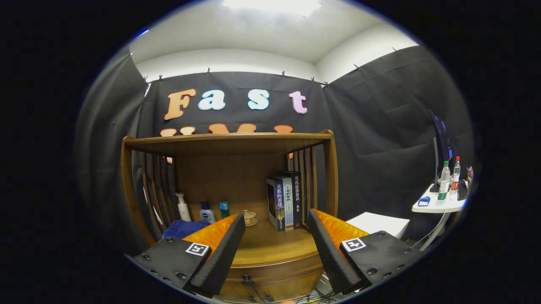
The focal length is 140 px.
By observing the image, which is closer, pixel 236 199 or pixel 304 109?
pixel 236 199

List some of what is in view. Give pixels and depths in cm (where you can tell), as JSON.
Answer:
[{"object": "blue cloth", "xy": [182, 229], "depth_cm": 33.6}, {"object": "white pump bottle", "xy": [182, 207], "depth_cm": 44.9}, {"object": "teal container", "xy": [224, 209], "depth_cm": 49.7}, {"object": "countertop", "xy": [270, 247], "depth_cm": 35.7}, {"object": "wooden cabinet", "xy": [270, 270]}, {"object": "small dark knob", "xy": [246, 278]}]

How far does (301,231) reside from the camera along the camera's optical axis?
0.459 metres

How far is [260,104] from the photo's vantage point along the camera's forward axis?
1126mm

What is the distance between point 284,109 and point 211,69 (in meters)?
1.005

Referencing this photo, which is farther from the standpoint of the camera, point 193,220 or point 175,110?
point 175,110

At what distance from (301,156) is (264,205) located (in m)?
0.326

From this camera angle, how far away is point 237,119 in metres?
1.042

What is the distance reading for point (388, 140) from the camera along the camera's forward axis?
823mm

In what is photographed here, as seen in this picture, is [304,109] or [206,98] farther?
[304,109]

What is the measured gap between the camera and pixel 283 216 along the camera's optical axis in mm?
474

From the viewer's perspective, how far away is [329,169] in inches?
13.77

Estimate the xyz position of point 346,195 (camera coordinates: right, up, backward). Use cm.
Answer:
(68.8, -42.2, -117.3)

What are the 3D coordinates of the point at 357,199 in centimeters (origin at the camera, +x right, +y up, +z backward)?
(75.3, -44.2, -105.1)

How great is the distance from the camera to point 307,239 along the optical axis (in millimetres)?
392

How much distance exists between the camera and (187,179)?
540 mm

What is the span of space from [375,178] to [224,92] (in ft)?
5.054

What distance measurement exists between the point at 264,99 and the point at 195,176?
0.957 metres
